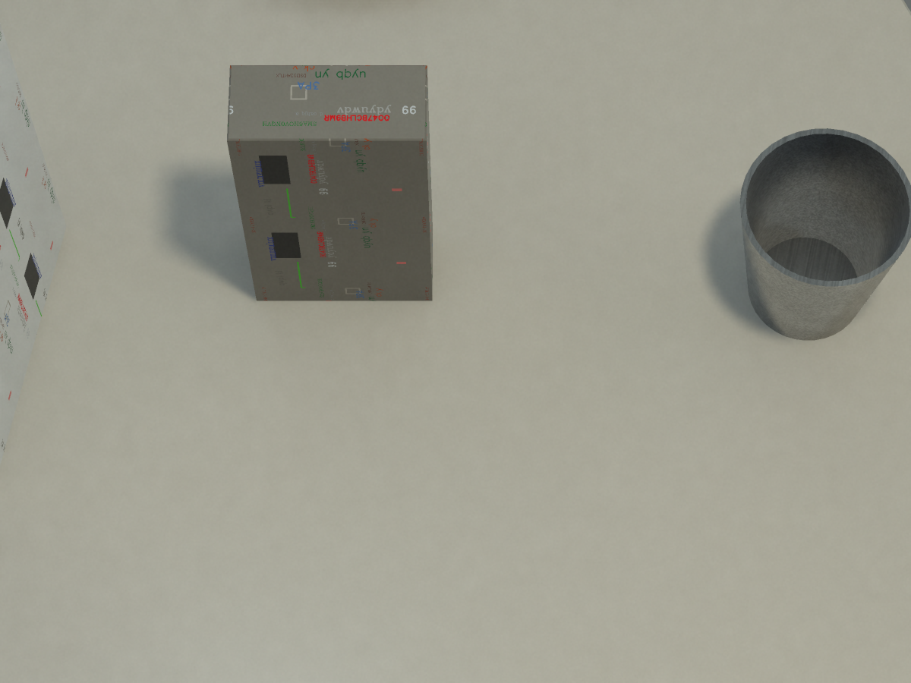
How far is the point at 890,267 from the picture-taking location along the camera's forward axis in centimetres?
134.8

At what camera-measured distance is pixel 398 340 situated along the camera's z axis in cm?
143.5

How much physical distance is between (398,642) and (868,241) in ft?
1.056

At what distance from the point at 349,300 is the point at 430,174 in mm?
106

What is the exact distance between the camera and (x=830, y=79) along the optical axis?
58.80 inches

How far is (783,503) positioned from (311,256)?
274 millimetres

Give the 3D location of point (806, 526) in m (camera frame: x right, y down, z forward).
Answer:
(0.180, 0.095, 1.393)

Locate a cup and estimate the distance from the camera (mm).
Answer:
(821, 229), 1443 mm

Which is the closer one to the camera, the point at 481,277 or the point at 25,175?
the point at 25,175

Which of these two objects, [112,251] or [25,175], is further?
[112,251]

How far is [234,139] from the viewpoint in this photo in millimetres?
1271

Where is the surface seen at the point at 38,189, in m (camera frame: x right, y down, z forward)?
(-0.213, -0.078, 1.385)

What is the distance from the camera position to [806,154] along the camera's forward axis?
138.4cm

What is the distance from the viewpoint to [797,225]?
1442 mm

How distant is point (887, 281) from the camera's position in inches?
56.94

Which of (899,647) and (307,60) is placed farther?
(307,60)

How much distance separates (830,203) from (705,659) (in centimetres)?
24.9

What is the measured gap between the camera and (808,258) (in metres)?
1.447
